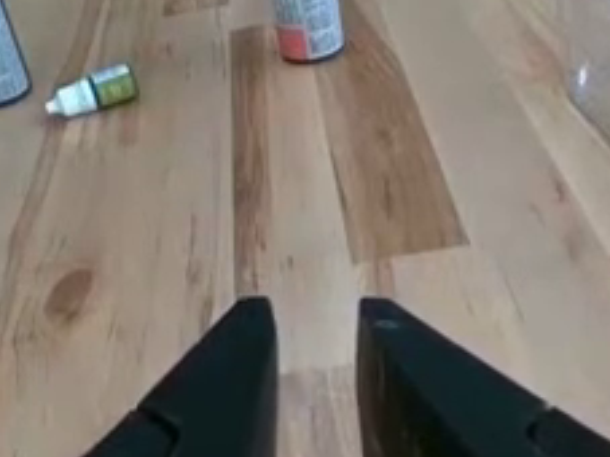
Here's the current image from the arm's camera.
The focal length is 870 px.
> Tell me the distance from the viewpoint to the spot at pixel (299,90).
The spot at pixel (299,90) sits about 44.2 centimetres away.
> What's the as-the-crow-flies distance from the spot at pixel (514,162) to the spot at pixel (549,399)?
Somewhere around 12.4 centimetres.
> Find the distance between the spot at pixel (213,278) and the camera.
It's about 33.2 centimetres away.
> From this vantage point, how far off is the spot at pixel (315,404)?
Roughly 27.6 centimetres from the viewpoint.
